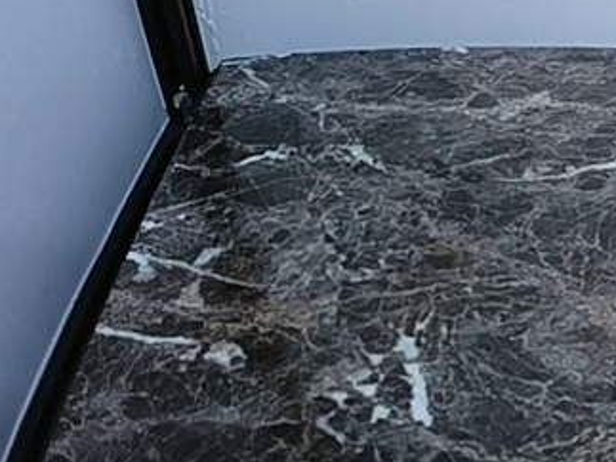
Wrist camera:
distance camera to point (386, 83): 0.374 m
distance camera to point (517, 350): 0.222 m
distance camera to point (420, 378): 0.220 m
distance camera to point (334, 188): 0.306 m
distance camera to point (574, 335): 0.222 m
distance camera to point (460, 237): 0.270 m
